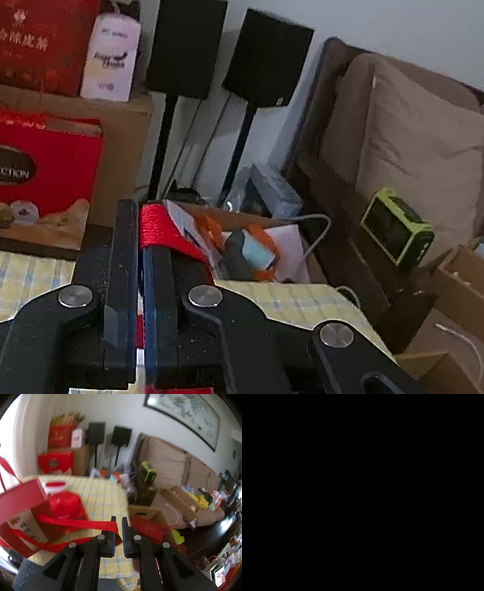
Between the red ribbon handle at (158, 222) and the beige sofa at (435, 143), which is nearer the lens? Reply in plain English. The red ribbon handle is nearer.
What is the Euclidean distance between the beige sofa at (435, 143) and the red ribbon handle at (158, 222)? No need to be exact. Reply in plain English. My estimate is 1163 millimeters.
What's the distance between the spot at pixel (382, 251) and the spot at pixel (404, 9)? No need to be exact. Reply in plain English. I'd say 889 millimeters.
How far back from the lens is the spot at pixel (220, 31)? No need to be exact. Reply in plain English. Roughly 828 millimeters.
Could you check if the spot at pixel (382, 251) is closer to the camera than 2000 millimeters? yes
what is distance of the spot at pixel (263, 353) to the camera
No need to be exact. Reply in plain English. Looks like 73 millimeters.
Farther one, the spot at pixel (17, 64) or the spot at pixel (404, 9)? Reply in plain English. The spot at pixel (404, 9) is deeper.
Of the spot at pixel (263, 182) and the spot at pixel (478, 74), is the latter farther from the camera? yes
